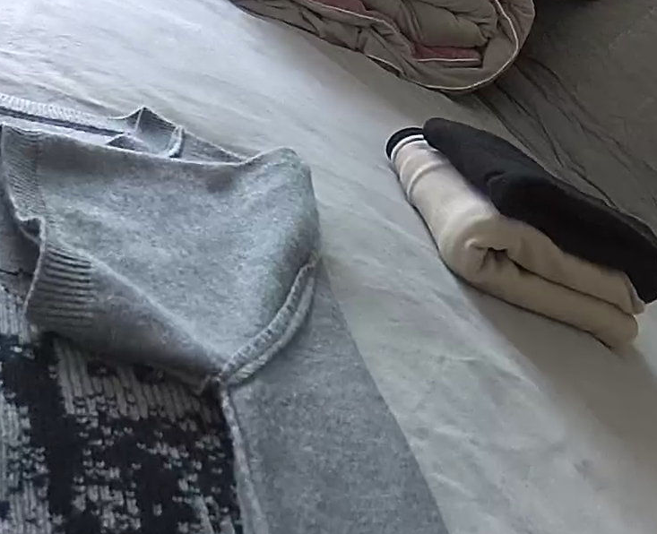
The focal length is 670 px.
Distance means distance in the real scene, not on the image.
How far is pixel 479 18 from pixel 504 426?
0.837m

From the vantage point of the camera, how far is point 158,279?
252mm

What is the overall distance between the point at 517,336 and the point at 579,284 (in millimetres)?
83

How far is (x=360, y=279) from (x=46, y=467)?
0.221 m

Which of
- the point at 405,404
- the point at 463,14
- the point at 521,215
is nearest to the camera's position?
the point at 405,404

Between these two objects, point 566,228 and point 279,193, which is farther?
point 566,228

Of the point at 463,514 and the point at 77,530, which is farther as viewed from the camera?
the point at 463,514

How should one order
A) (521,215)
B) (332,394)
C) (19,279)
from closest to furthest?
(19,279), (332,394), (521,215)

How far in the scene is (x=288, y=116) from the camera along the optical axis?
0.531 m

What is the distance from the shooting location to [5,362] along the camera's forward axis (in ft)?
0.587

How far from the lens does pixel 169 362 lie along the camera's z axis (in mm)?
207

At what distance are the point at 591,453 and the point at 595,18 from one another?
0.938 m

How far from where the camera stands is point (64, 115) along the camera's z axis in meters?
0.344

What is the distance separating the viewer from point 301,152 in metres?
0.472

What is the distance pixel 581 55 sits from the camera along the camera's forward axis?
1028 mm

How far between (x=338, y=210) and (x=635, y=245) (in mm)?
226

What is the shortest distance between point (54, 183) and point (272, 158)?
130 millimetres

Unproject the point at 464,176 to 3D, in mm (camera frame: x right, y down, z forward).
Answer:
(98, -69, 479)

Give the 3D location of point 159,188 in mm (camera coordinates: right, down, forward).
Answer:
(-79, -39, 313)

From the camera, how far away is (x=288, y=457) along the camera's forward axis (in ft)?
0.673

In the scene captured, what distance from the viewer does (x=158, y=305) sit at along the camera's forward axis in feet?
0.722

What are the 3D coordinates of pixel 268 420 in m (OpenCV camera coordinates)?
(-0.020, 0.050, 0.214)

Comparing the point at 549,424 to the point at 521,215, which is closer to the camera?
the point at 549,424
